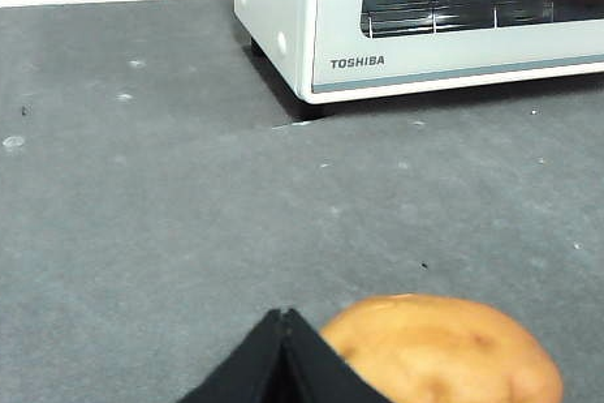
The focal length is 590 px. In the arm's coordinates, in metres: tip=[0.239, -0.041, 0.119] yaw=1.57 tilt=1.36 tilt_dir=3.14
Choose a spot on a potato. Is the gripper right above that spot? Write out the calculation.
Potato: at (449, 365)
Spot straight below the gripper: below the image
Gap right in the image ≈ 0.055 m
Gap up in the image ≈ 0.046 m
Image right, in the arm's axes = (cos(yaw), sin(yaw)) = (cos(1.57), sin(1.57)) = (0.001, 1.000)
Image up, in the arm's axes = (-sin(yaw), cos(yaw)) = (-1.000, 0.001)
Move = gap right × image right + gap up × image up = 0.055 × (0.001, 1.000) + 0.046 × (-1.000, 0.001) = (-0.046, 0.055) m
New position = tip + move = (0.239, -0.041) + (-0.046, 0.055) = (0.193, 0.014) m
Length of the move = √((-0.046)² + 0.055²) = 0.072 m
Lined up (within 0.02 m)? 0.072 ≥ 0.02, so no
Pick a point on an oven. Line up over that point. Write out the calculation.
Oven: at (298, 0)
Spot straight below the gripper: below the image
Gap right in the image ≈ 0.010 m
Gap up in the image ≈ 0.325 m
Image right, in the arm's axes = (cos(yaw), sin(yaw)) = (cos(1.57), sin(1.57)) = (0.001, 1.000)
Image up, in the arm's axes = (-sin(yaw), cos(yaw)) = (-1.000, 0.001)
Move = gap right × image right + gap up × image up = 0.010 × (0.001, 1.000) + 0.325 × (-1.000, 0.001) = (-0.325, 0.010) m
New position = tip + move = (0.239, -0.041) + (-0.325, 0.010) = (-0.086, -0.031) m
Length of the move = √((-0.325)² + 0.010²) = 0.325 m
Lined up before moving (within 0.02 m)? 0.325 ≥ 0.02, so no
